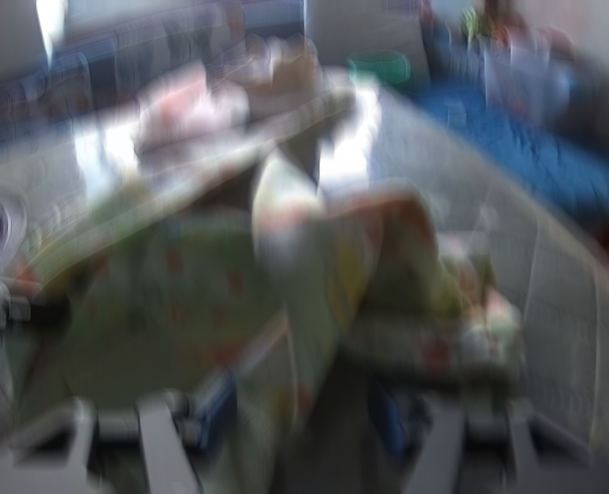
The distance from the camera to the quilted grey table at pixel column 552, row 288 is 0.222 meters.
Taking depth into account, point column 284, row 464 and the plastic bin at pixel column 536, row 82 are 1.443 meters apart.
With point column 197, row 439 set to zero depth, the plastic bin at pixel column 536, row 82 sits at 1.083 meters.
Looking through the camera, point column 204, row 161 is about 0.255 meters away.
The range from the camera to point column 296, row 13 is 1.760 meters.
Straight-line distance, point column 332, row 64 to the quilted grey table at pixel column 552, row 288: 1.752 meters.
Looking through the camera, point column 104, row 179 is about 0.394 meters away.
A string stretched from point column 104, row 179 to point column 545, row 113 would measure 1.339 meters.
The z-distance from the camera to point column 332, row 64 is 1.750 meters.
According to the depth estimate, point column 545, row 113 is 1.174 meters from the camera.
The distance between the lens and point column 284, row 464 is 0.151 meters.
